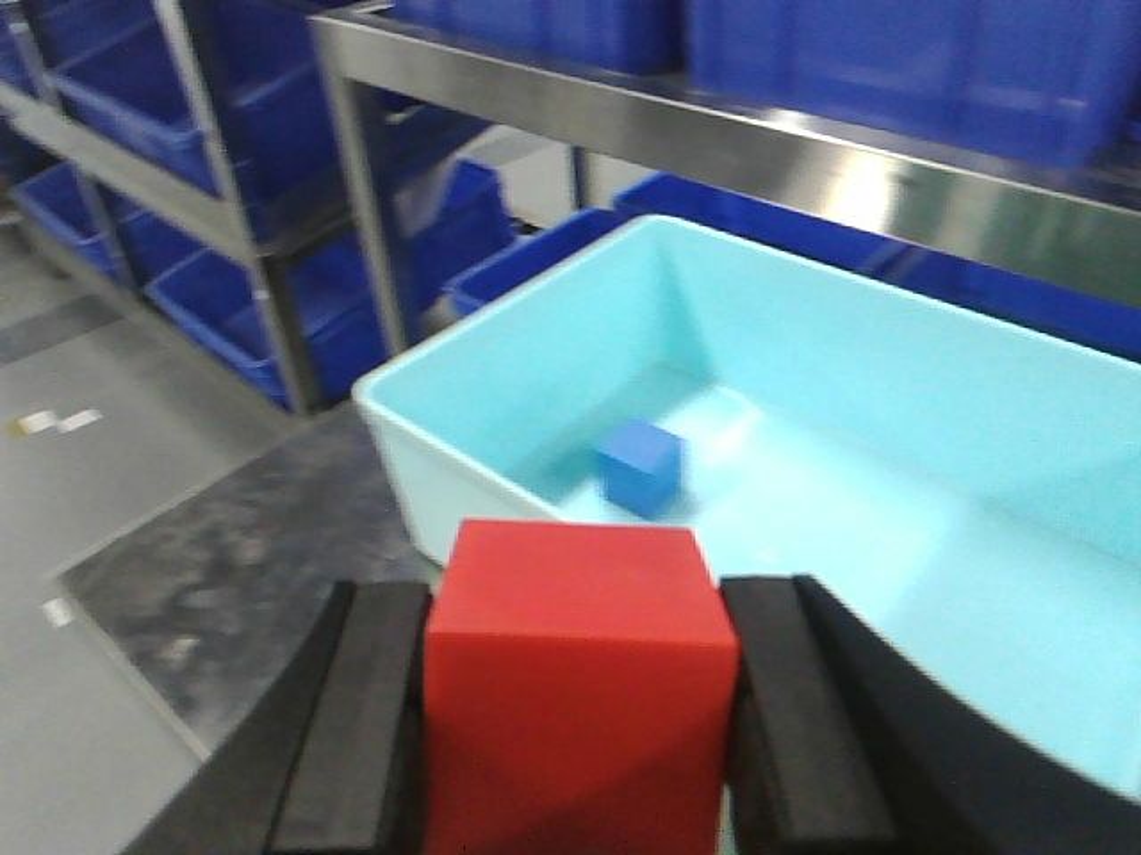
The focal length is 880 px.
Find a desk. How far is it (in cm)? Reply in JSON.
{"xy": [221, 570], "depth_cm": 49.8}
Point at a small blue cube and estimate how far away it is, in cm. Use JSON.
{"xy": [640, 465], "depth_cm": 45.4}
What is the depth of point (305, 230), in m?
1.134
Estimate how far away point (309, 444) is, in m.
0.576
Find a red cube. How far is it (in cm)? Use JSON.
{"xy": [578, 686], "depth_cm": 9.4}
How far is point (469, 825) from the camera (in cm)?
9.9
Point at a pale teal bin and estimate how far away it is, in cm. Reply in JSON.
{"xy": [457, 472], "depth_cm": 38.0}
